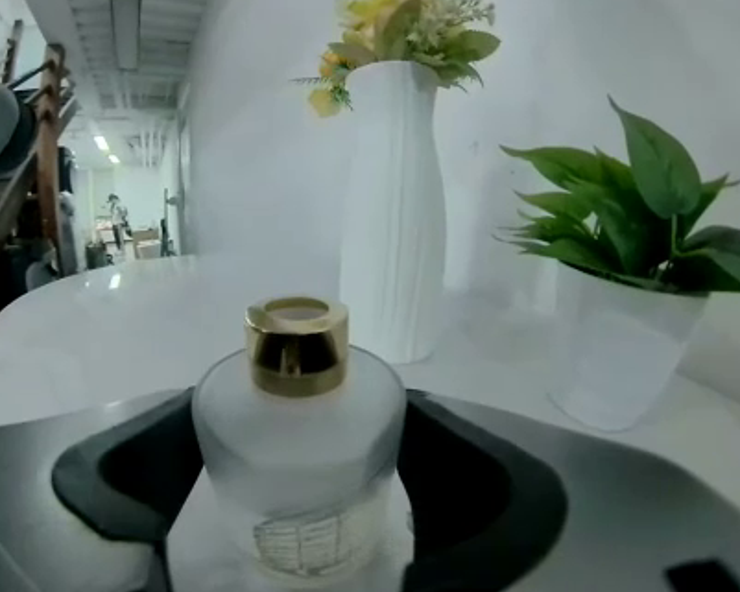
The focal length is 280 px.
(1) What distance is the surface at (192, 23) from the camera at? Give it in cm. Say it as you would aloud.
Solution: one hundred thirty-five centimetres
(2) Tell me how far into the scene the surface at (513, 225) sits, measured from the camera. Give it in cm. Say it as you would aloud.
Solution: forty-two centimetres
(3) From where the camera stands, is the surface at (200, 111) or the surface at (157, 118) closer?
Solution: the surface at (200, 111)
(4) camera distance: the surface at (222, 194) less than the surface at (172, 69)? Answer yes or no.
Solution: yes
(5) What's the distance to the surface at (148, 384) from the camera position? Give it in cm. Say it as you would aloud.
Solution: twenty-four centimetres
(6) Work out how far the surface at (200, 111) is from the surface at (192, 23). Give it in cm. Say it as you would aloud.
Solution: ninety-six centimetres
